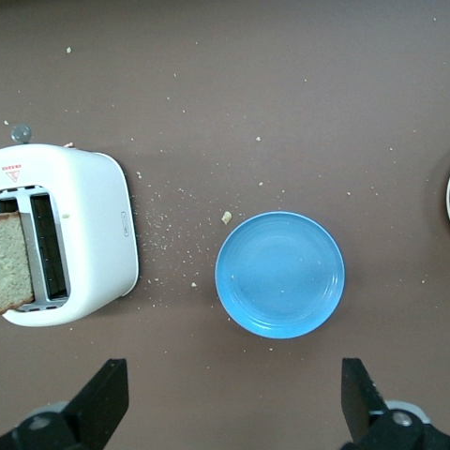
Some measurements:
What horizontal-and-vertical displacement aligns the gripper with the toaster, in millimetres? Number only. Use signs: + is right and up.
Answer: [-240, 16]
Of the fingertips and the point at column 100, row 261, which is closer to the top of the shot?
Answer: the point at column 100, row 261
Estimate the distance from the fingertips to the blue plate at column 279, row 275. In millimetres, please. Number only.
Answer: 411
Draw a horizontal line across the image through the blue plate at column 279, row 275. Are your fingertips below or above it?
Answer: below
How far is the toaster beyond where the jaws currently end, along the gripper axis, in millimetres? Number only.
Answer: 279
